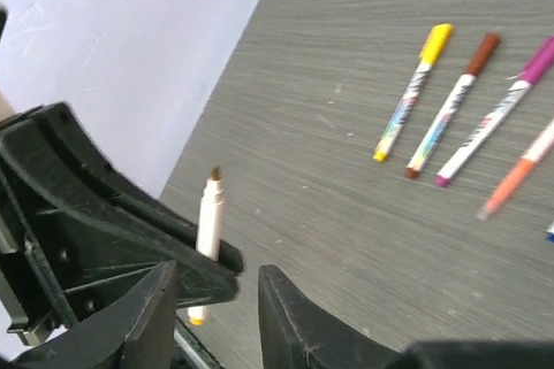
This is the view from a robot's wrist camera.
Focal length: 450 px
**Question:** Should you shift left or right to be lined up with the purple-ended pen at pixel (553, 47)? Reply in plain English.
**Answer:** Confirmed: right.

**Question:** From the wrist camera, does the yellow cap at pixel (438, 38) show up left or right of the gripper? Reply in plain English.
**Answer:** right

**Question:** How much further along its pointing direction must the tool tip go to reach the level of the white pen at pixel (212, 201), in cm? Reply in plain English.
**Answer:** 4.7 cm more.

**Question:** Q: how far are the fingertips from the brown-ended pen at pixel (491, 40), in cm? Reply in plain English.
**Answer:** 36.6 cm, roughly.

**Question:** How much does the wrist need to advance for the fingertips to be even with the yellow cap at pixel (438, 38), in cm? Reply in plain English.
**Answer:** 31.7 cm more.

